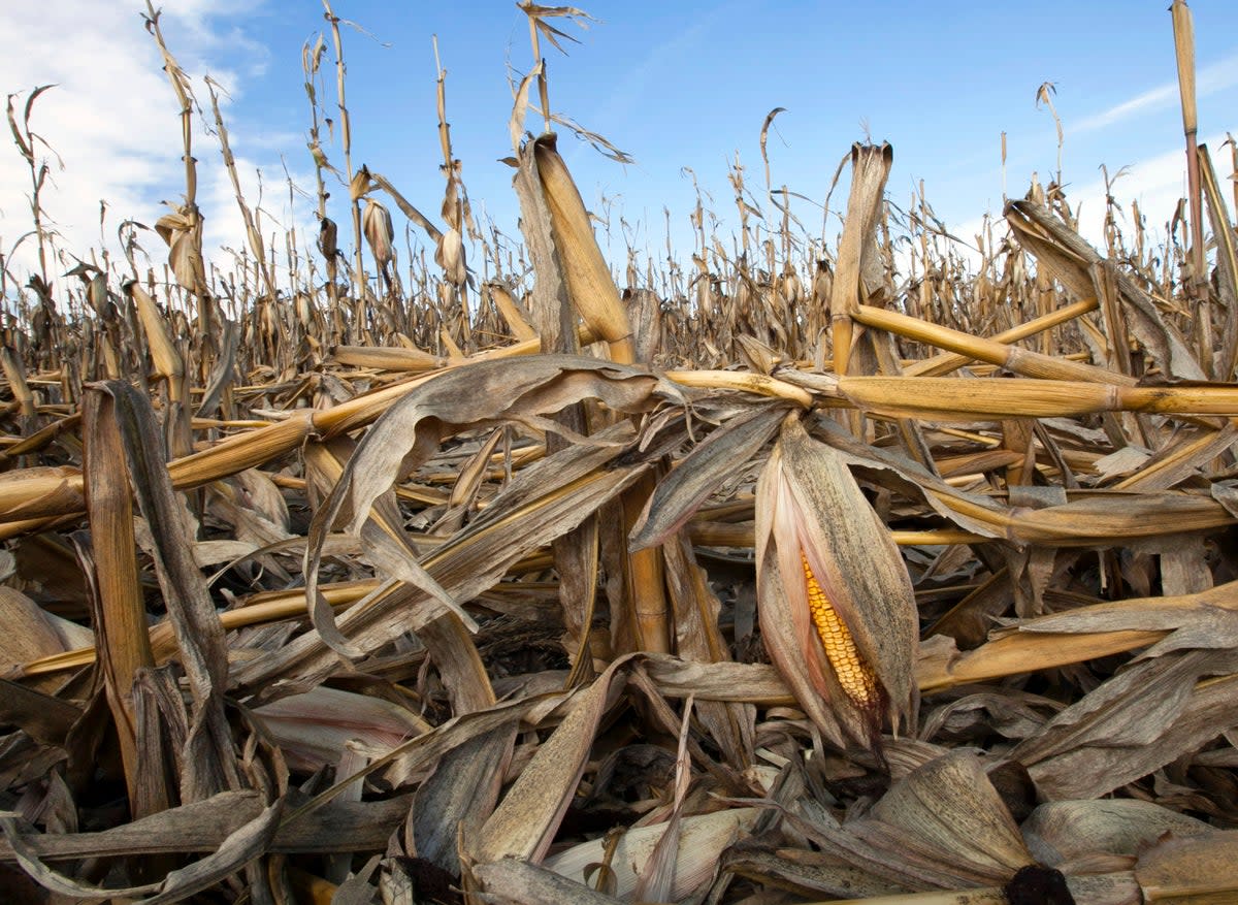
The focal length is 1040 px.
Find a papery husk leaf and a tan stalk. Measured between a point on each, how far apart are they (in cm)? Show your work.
Papery husk leaf: pixel (462, 559), depth ≈ 69.8 cm
Tan stalk: pixel (117, 580), depth ≈ 64.7 cm
Difference in the image plane ≈ 20.7 cm
Depth difference = 69.8 − 64.7 = 5.1 cm
Distance = √(difference in the image plane² + depth difference²) = √(20.7² + 5.1²) = 21.3 cm
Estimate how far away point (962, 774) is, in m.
0.62
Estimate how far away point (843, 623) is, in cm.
66.7
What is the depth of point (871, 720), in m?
0.68
